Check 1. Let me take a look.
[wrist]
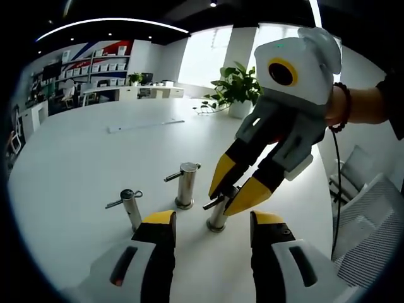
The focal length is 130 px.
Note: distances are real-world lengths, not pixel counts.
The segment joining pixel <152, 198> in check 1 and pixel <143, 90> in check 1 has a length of 426.2 centimeters.
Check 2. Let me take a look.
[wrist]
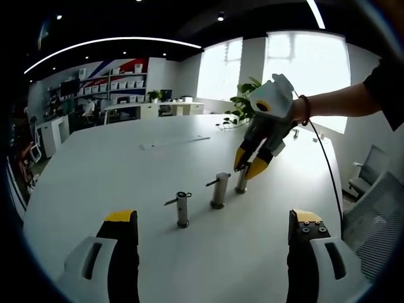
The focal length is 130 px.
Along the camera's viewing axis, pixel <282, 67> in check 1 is 7.4 centimeters out.
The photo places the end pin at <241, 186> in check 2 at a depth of 26.5 centimeters.
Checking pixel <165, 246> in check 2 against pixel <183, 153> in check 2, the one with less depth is pixel <165, 246> in check 2.
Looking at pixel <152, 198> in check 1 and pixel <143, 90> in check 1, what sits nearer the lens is pixel <152, 198> in check 1.
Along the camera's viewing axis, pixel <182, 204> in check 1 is 17.0 centimeters out.
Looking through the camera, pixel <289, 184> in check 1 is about 27.3 centimeters away.
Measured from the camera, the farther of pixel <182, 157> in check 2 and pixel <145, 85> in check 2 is pixel <145, 85> in check 2.
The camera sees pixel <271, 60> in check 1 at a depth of 7.8 centimeters.
